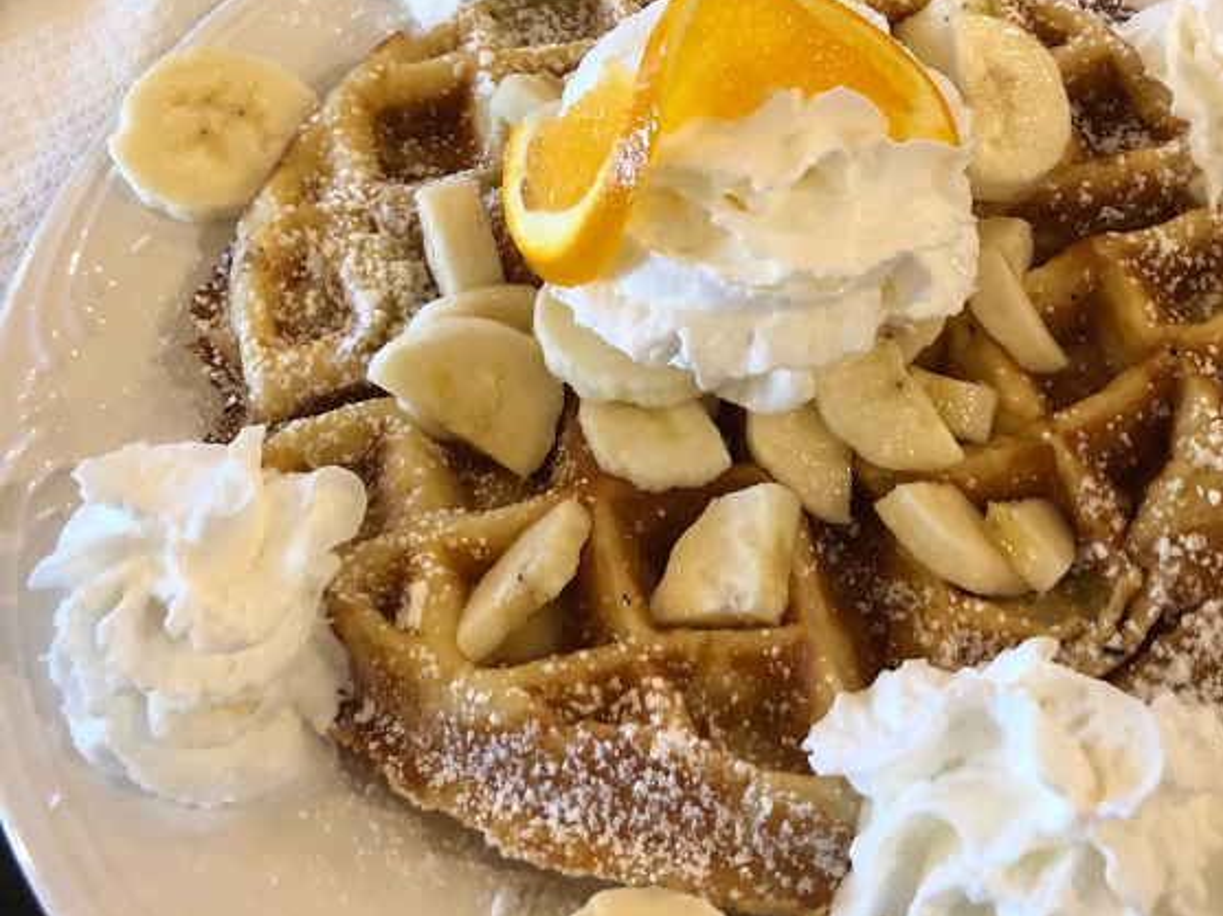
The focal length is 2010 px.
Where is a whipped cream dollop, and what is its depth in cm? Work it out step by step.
Position in the image: (778, 238)
Opposite edges: (550, 291), (971, 211)
Apparent span = sqrt((971 - 550)^2 + (291 - 211)^2) = 429 px
Actual span: about 6.4 cm
Distance from the camera = focal length * actual span / apparent span = 2010 * 6.4 / 429 = 30.0 cm
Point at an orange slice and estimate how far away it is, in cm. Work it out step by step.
Position in the image: (692, 82)
Opposite edges: (503, 205), (864, 20)
Apparent span = sqrt((864 - 503)^2 + (205 - 20)^2) = 406 px
Actual span: about 6.0 cm
Distance from the camera = focal length * actual span / apparent span = 2010 * 6.0 / 406 = 29.7 cm
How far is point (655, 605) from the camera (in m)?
0.31
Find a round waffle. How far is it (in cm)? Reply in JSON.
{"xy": [743, 701], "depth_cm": 30.7}
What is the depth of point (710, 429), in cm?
31.7
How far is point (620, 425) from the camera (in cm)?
31.5
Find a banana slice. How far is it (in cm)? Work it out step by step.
Position in the image: (207, 130)
Opposite edges: (126, 181), (295, 77)
Apparent span = sqrt((295 - 126)^2 + (181 - 77)^2) = 198 px
Actual span: about 3.7 cm
Distance from the camera = focal length * actual span / apparent span = 2010 * 3.7 / 198 = 37.6 cm
